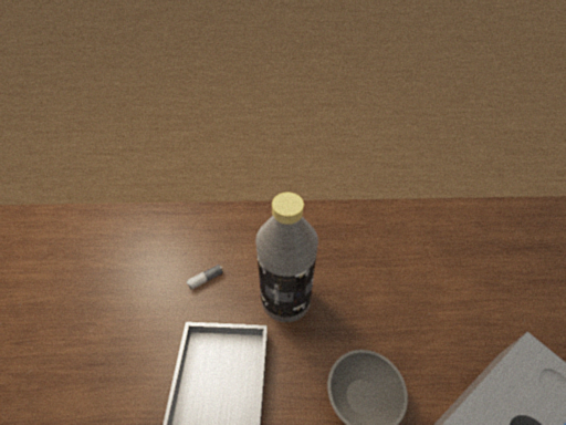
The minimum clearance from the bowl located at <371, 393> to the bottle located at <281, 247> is 7.5 cm.
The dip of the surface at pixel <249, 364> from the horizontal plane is 0 degrees.
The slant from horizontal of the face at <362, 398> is 0 degrees.
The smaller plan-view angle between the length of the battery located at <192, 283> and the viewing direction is 57 degrees.
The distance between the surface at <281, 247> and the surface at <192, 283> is 18.9 cm.
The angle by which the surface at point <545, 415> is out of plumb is 90 degrees.
